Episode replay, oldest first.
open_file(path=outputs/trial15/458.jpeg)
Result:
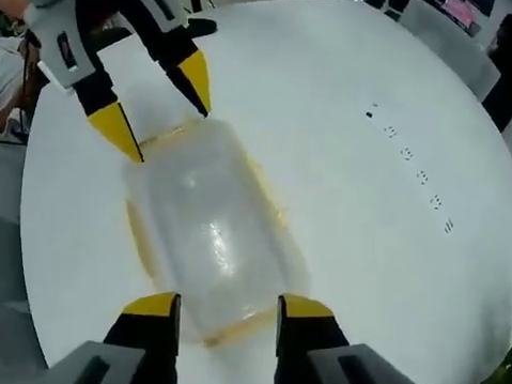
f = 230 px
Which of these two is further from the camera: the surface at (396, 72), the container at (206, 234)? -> The surface at (396, 72).
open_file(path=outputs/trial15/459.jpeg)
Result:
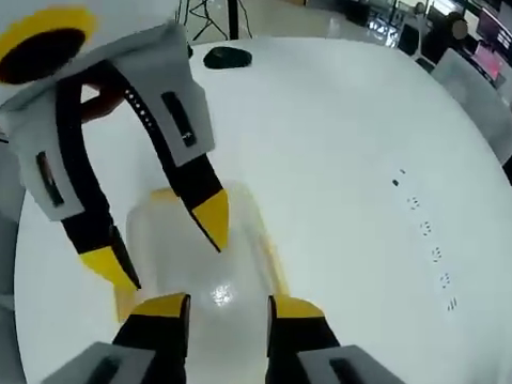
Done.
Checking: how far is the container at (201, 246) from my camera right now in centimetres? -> 23.2cm.
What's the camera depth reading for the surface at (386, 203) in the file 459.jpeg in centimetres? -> 27.7cm.
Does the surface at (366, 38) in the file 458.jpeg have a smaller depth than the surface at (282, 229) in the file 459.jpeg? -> Nope.
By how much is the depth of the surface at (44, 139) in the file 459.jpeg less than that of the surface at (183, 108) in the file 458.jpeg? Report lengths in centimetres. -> 23.8cm.
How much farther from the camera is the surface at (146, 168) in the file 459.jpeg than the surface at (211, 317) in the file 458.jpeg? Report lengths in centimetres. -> 8.0cm.
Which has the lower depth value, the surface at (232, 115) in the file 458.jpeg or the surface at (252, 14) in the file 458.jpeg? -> The surface at (232, 115) in the file 458.jpeg.
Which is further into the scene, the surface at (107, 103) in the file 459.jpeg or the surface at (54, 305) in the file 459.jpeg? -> The surface at (54, 305) in the file 459.jpeg.
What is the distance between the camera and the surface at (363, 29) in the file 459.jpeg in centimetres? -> 288.1cm.
